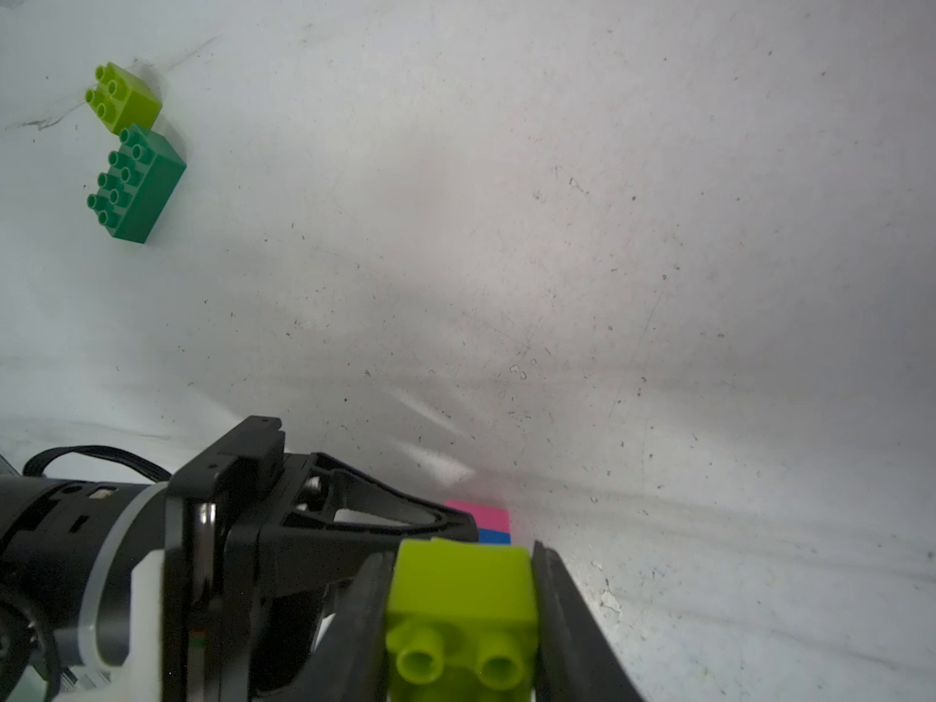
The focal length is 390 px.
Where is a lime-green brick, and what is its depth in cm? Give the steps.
Location: (123, 97)
Edge pixels: (99, 118), (142, 82)
Size in pixels = √((142 - 99)² + (118 - 82)²) = 56 px
True size ≈ 3.5 cm
Depth = focal length × true size / size in pixels = 390 × 3.5 / 56 = 24.4 cm
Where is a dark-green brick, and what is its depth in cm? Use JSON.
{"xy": [142, 182], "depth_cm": 25.0}
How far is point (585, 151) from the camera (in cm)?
17.7
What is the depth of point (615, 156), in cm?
17.3
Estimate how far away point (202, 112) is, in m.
0.256
